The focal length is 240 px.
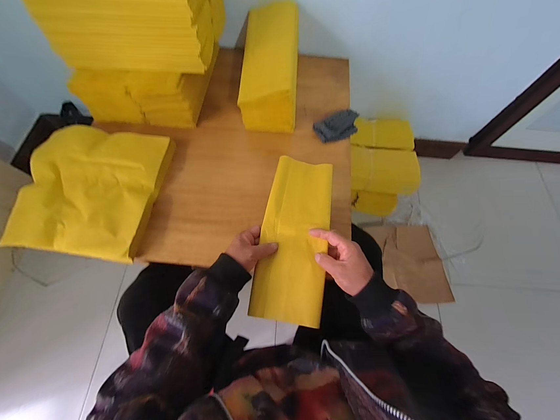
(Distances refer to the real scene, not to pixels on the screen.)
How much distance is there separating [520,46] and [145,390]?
1.261m

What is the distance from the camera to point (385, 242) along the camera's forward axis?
969 millimetres

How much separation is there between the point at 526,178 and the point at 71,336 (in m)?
2.085

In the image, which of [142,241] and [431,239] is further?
[431,239]

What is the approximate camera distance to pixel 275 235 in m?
0.427

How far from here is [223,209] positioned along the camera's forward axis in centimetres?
54.0

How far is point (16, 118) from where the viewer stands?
98.6 cm

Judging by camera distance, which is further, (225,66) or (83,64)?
(225,66)

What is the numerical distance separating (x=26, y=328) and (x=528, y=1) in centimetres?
196.8

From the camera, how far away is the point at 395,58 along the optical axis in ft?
3.504

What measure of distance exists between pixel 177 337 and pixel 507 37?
1.226m

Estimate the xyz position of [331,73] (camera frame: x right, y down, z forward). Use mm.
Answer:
(154, -405, 721)

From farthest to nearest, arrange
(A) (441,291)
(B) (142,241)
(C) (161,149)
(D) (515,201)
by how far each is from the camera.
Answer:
(D) (515,201), (A) (441,291), (C) (161,149), (B) (142,241)

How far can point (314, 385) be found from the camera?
306 millimetres

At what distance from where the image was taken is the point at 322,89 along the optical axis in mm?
690

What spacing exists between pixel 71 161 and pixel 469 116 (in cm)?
130.9

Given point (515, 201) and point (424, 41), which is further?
point (515, 201)

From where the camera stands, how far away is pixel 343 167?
572mm

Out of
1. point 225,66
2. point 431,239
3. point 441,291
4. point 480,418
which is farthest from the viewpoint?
point 431,239

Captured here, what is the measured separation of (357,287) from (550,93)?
3.606 feet

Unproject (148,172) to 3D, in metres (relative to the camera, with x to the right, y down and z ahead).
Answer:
(-0.289, -0.082, 0.535)

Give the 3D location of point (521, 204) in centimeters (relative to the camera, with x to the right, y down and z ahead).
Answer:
(112.0, -2.5, 112.5)

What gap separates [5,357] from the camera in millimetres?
852
